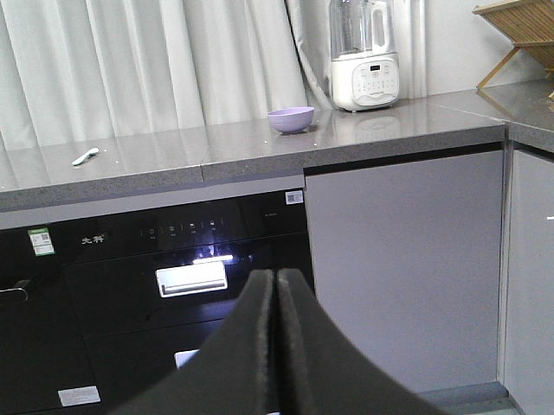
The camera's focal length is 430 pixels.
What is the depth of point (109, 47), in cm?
148.0
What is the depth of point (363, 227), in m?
1.038
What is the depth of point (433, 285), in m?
1.099
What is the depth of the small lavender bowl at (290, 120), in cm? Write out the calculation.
Physical span ~ 11.4 cm
Endpoints: (270, 122), (312, 118)
Span in pixels = sqrt((312 - 270)**2 + (122 - 118)**2) = 42 px
Depth = focal length * physical span / span in pixels = 430 * 11.4 / 42 = 116.7 cm
